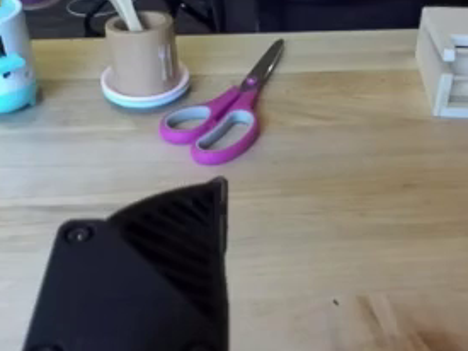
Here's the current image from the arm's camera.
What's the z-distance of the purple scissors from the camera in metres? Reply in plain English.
About 0.480 m from the camera.

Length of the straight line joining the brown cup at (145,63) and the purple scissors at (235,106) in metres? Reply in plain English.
roughly 0.083 m

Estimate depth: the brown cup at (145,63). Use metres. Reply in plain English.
Around 0.498 m.

